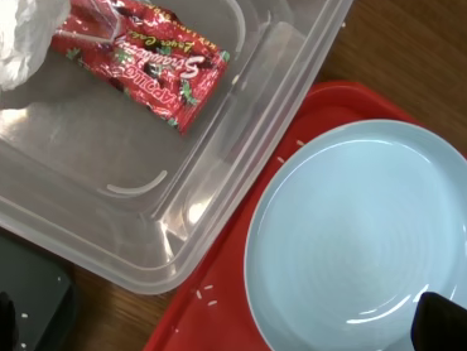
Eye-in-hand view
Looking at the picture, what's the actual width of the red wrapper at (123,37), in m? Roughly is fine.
Maybe 0.05 m.
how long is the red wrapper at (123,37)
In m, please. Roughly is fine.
I'd say 0.09 m.
